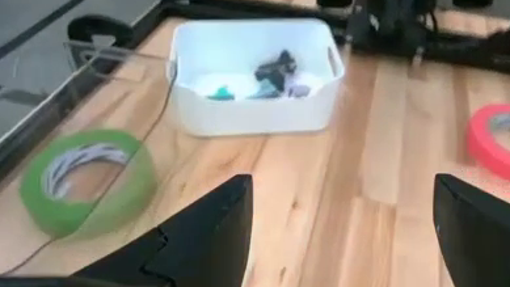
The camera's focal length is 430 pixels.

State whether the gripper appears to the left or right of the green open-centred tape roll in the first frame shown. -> right
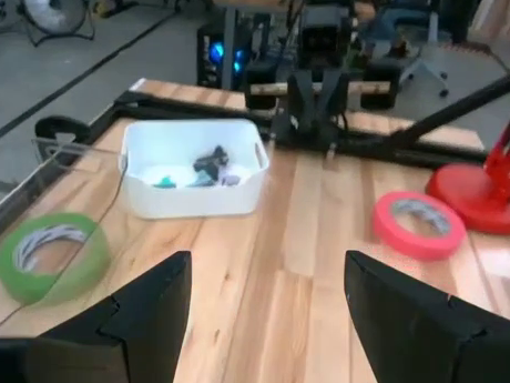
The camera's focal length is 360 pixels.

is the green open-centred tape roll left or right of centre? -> left
